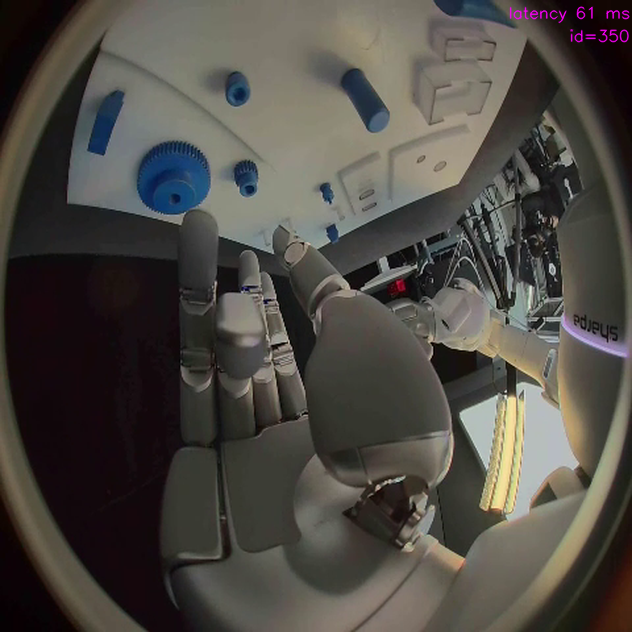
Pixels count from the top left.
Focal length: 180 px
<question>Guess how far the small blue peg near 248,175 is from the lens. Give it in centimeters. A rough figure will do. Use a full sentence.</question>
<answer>In this image, the depth of the small blue peg near 248,175 is roughly 13 cm.</answer>
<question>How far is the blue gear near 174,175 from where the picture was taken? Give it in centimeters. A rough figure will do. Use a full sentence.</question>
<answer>The depth at the blue gear near 174,175 is 9 cm.</answer>
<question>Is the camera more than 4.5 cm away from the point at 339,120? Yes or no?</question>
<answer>yes</answer>
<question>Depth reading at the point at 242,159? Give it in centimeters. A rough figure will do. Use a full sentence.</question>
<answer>From the look of it, the point at 242,159 is 13 cm from the camera.</answer>
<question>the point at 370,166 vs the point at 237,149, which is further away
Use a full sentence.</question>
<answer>For the point at 370,166 versus the point at 237,149, the deeper object is the point at 370,166.</answer>
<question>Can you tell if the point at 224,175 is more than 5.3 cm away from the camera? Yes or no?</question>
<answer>yes</answer>
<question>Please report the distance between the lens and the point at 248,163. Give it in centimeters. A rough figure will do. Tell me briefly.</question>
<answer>The depth at the point at 248,163 is 13 cm.</answer>
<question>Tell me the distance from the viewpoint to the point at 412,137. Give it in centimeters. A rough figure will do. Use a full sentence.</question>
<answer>From where the picture was taken, the point at 412,137 is about 14 cm away.</answer>
